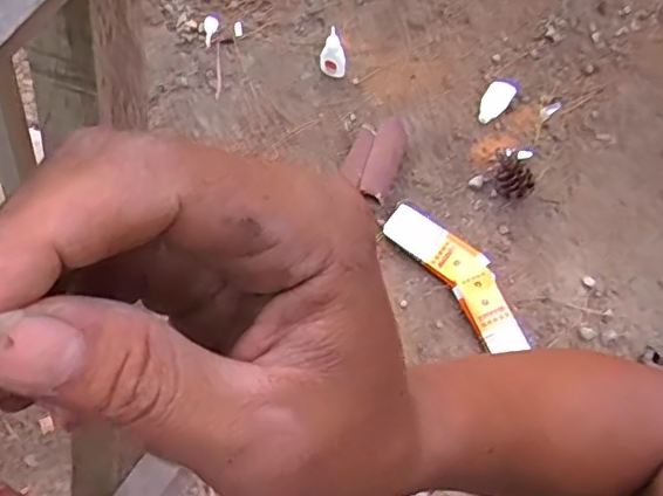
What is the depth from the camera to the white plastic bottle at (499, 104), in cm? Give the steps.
Opposite edges: (508, 81), (480, 123)
True size across the view ≈ 6.2 cm
Size in pixels = √((508 − 480)² + (123 − 81)²) = 50 px
Focal length ≈ 670 px
Distance = focal length × true size ÷ size in pixels = 670 × 6.2 ÷ 50 = 83.1 cm
